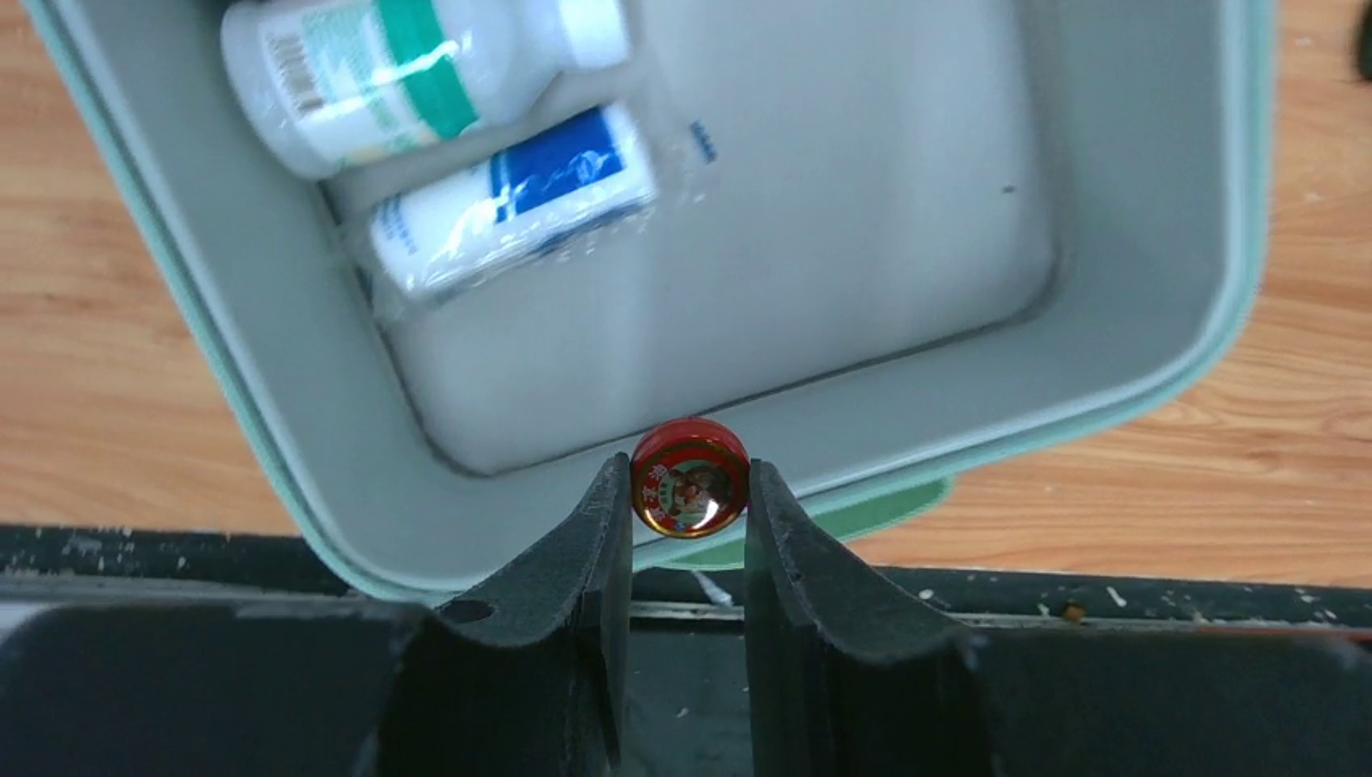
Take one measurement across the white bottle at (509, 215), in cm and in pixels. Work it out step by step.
Actual size: about 2.8 cm
Endpoints: (486, 163), (527, 256)
Size in pixels = sqrt((527 - 486)^2 + (256 - 163)^2) = 102 px
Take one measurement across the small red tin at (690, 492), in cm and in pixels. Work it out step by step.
Actual size: about 2.4 cm
Endpoints: (690, 418), (690, 538)
Size in pixels = 538 - 418 = 120 px
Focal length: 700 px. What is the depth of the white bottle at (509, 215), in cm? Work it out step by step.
Depth = focal length * actual size / size in pixels = 700 * 2.8 / 102 = 19.2 cm
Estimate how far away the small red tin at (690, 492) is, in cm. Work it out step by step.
Depth = focal length * actual size / size in pixels = 700 * 2.4 / 120 = 14.0 cm
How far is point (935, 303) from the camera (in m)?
0.25
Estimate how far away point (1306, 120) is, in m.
0.25
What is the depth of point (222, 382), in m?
0.16
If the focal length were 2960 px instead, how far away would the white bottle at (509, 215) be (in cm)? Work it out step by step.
Depth = focal length * actual size / size in pixels = 2960 * 2.8 / 102 = 81.3 cm
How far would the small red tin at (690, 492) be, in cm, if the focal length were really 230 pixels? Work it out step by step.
Depth = focal length * actual size / size in pixels = 230 * 2.4 / 120 = 4.6 cm
